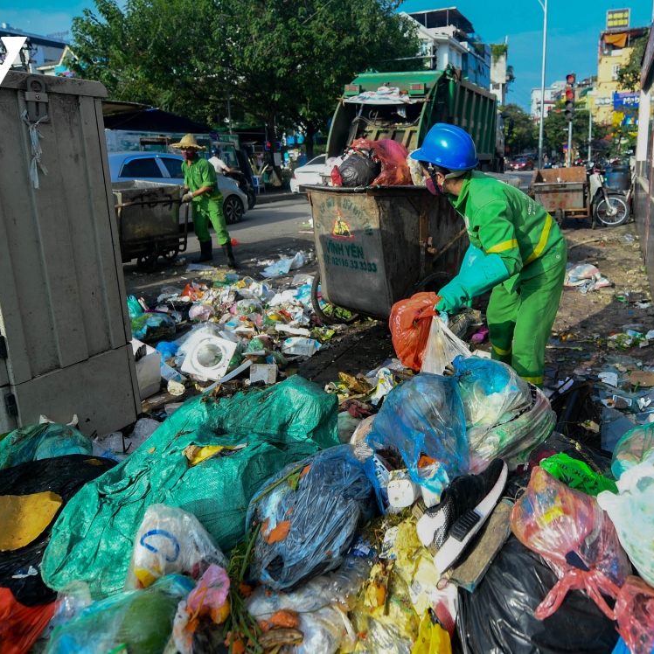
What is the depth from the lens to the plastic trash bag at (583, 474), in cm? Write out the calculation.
Edges: (551, 455), (614, 493)
Actual size across the view ~ 23.3 cm
Apparent size = sqrt((614 - 551)**2 + (493 - 455)**2) = 74 px
Focal length ~ 620 px
Distance = focal length * actual size / apparent size = 620 * 23.3 / 74 = 195.2 cm
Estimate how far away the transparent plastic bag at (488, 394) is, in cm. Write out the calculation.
Edges: (460, 394), (531, 394)
Actual size across the view ~ 26.3 cm
Apparent size = 531 - 460 = 71 px
Distance = focal length * actual size / apparent size = 620 * 26.3 / 71 = 229.7 cm
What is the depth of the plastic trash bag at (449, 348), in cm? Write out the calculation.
Edges: (439, 315), (439, 374)
Actual size across the view ~ 31.6 cm
Apparent size = 374 - 315 = 59 px
Distance = focal length * actual size / apparent size = 620 * 31.6 / 59 = 332.1 cm
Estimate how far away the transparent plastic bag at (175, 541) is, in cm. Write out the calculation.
Edges: (129, 564), (227, 563)
Actual size across the view ~ 29.6 cm
Apparent size = sqrt((227 - 129)**2 + (564 - 563)**2) = 98 px
Distance = focal length * actual size / apparent size = 620 * 29.6 / 98 = 187.3 cm
